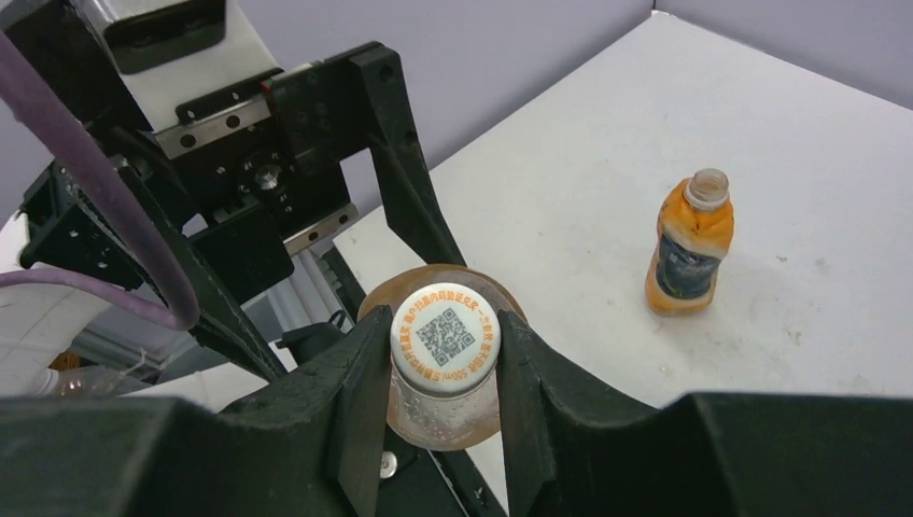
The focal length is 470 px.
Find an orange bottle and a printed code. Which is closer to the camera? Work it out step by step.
Orange bottle: pixel (696, 225), depth ≈ 38.3 cm
Printed code: pixel (445, 336), depth ≈ 12.2 cm
Depths: 12.2 < 38.3
Answer: printed code
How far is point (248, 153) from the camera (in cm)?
21.6
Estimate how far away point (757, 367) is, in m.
0.479
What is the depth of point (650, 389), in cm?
49.7
